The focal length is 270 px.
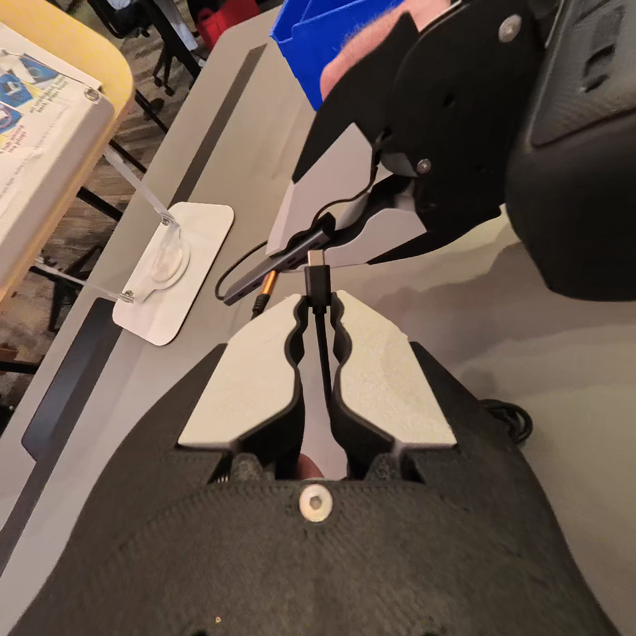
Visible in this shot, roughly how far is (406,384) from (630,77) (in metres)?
0.069

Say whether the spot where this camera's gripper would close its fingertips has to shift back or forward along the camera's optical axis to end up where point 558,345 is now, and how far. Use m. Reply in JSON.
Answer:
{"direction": "forward", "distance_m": 0.053}

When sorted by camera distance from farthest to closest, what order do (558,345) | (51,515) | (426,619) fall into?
(51,515)
(558,345)
(426,619)

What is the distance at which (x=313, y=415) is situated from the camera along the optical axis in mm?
252

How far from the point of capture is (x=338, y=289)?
286 millimetres

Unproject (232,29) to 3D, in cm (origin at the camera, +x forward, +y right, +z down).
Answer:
(62.3, -20.1, -67.3)

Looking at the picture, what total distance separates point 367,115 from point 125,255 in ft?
1.735

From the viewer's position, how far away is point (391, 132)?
0.370ft

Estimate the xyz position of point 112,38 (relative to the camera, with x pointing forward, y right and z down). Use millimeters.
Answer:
(3819, -2947, -3999)

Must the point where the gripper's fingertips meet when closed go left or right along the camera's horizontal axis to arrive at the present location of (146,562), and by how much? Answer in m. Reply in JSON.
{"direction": "left", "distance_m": 0.028}

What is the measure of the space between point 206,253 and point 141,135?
295.4 centimetres

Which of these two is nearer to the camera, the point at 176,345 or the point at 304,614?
the point at 304,614

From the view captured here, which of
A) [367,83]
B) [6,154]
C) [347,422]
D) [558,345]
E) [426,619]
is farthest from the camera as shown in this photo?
[6,154]

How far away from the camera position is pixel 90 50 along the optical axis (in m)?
0.276

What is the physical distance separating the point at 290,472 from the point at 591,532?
0.667ft

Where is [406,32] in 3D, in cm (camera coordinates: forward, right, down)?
(8.8, 2.9, -9.4)

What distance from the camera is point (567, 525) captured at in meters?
0.165

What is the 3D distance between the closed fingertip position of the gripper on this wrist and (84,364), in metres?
0.475

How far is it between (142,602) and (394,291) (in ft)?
0.827

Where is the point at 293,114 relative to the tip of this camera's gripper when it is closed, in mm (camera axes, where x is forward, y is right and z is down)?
(277, -39, -310)

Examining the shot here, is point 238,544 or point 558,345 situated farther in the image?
point 558,345

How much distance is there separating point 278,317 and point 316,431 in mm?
175

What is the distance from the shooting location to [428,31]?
0.276ft

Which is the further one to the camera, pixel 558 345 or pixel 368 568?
pixel 558 345

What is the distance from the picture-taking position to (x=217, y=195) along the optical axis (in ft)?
1.412

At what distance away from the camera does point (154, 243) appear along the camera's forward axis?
450 mm

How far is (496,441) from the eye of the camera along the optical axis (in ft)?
0.207
